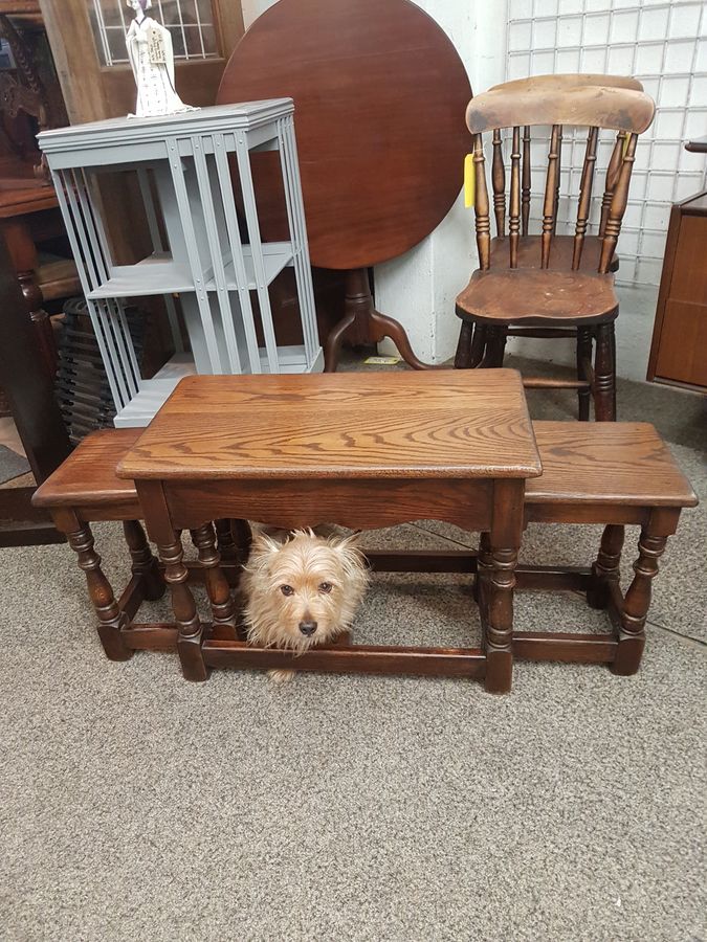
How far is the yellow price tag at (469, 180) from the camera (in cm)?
195.2
